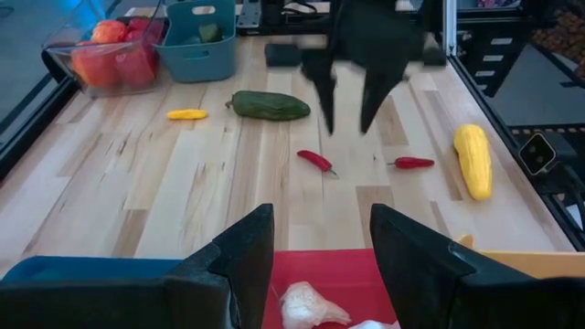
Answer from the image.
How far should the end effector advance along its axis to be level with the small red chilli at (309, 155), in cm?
30.1 centimeters.
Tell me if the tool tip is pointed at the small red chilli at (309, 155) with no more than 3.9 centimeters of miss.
No.
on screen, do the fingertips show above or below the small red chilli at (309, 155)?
Below.
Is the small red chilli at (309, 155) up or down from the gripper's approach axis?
Down.
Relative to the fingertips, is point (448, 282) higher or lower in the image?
Lower.
